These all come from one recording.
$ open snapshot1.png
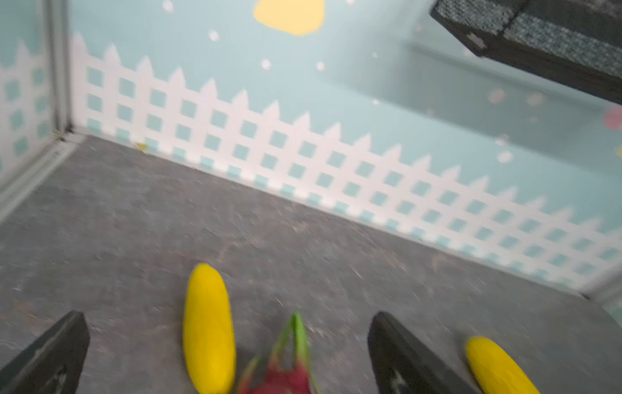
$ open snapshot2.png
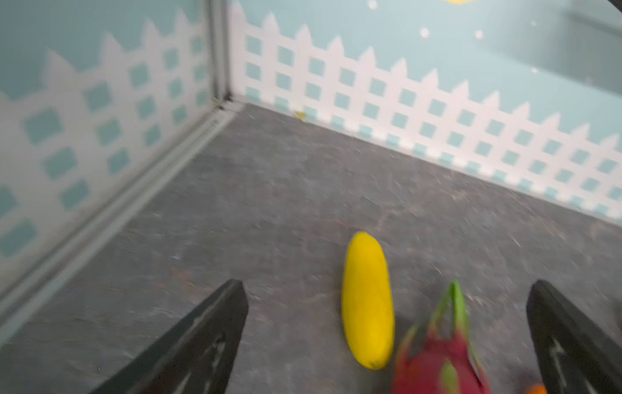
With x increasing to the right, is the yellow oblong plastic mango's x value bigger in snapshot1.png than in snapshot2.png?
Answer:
no
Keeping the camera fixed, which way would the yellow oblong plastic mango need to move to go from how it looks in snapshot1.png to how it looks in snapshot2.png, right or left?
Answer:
right
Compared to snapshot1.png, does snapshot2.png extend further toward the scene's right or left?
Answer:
left
